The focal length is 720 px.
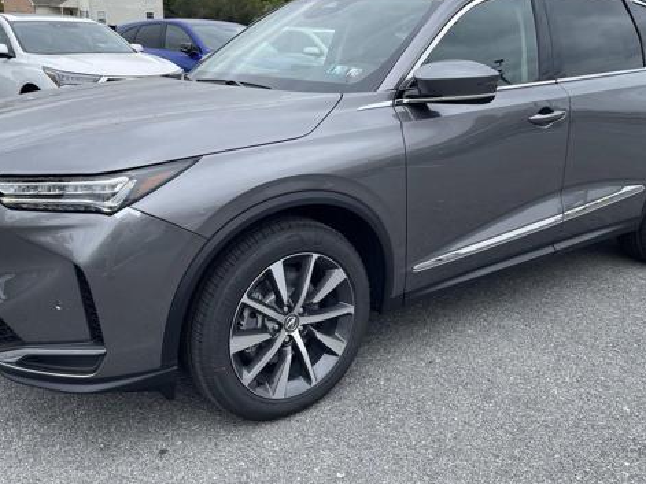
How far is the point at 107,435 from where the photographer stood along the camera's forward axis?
2767 mm

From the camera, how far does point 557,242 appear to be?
3.76 meters

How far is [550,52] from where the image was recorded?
140 inches

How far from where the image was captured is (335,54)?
327 cm

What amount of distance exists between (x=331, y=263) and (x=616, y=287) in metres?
2.20

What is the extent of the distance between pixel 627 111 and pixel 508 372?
1609mm

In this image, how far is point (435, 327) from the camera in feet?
12.2

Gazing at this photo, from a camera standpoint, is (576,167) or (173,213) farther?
(576,167)

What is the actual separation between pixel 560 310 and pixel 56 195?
2703mm

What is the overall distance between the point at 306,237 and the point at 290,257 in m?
0.09

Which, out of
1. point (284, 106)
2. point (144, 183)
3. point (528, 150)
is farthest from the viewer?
point (528, 150)

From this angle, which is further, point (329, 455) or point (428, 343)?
point (428, 343)

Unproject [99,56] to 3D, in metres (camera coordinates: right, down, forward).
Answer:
(-2.55, -2.11, 8.15)

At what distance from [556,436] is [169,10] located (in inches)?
3052

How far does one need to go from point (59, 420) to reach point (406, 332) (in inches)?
65.6

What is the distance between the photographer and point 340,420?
2859mm

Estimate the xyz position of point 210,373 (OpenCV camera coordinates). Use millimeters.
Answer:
(-398, 465, 2583)

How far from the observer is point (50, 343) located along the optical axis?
2408 millimetres

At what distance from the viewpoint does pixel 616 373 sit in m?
3.23

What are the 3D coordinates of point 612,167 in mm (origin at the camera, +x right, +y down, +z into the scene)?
(1545, -396, 3846)

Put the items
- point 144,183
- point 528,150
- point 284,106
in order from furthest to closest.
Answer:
point 528,150 > point 284,106 > point 144,183

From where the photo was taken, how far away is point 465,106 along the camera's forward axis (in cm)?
314
